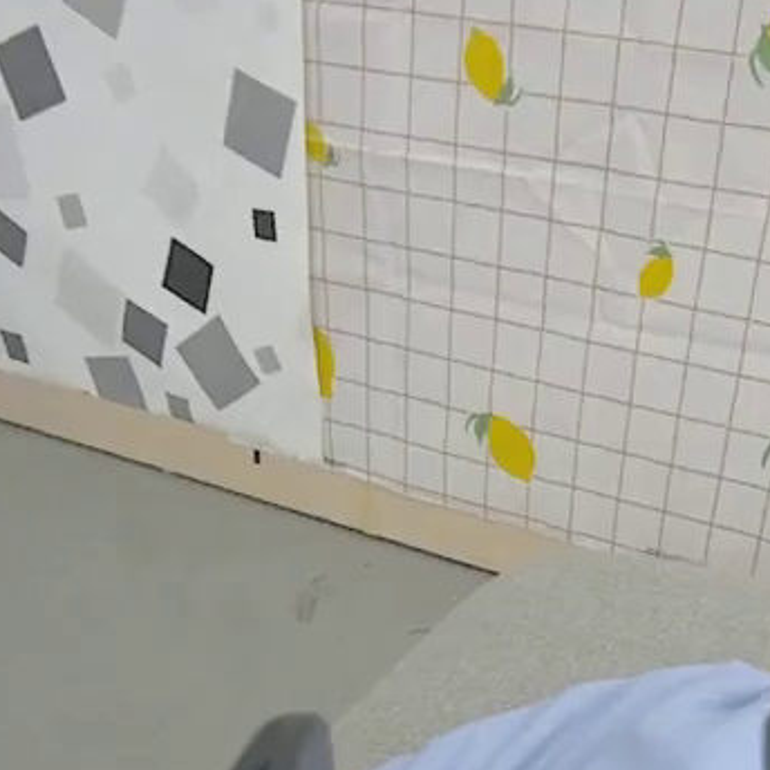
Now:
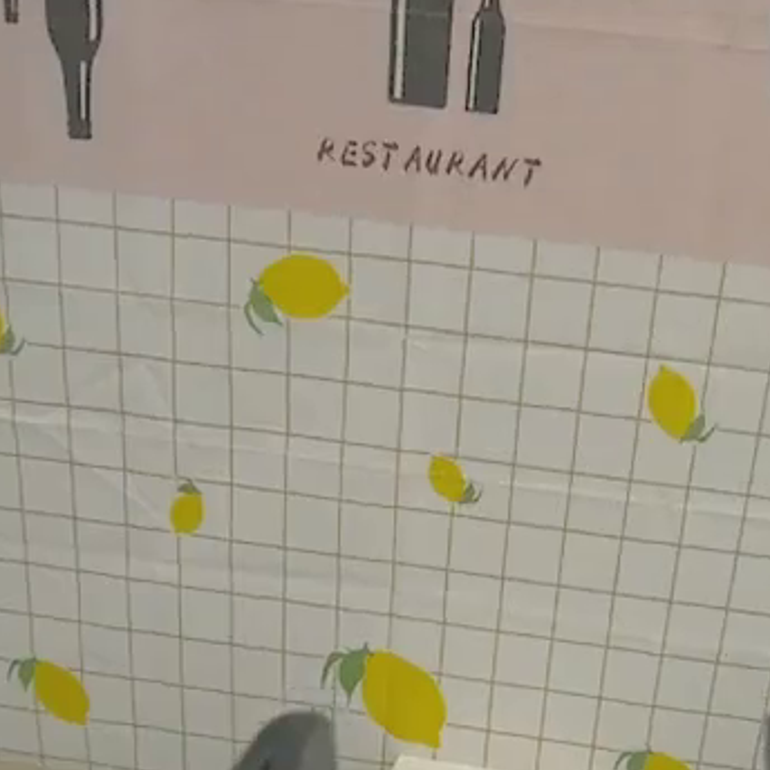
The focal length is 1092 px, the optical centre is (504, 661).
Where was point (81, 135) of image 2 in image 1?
out of view
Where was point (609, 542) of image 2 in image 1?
out of view
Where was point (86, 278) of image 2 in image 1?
[592, 24]
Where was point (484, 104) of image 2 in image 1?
out of view
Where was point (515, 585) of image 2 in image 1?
out of view
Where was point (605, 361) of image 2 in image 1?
out of view
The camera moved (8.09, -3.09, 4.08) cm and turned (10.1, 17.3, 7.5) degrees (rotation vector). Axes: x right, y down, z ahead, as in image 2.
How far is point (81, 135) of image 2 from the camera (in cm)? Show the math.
Match in image 1: out of view, so can't triangulate
Depth by eye ≈ 85.6 cm
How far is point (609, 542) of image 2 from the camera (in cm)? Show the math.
Match in image 1: out of view, so can't triangulate
Depth by eye ≈ 93.0 cm
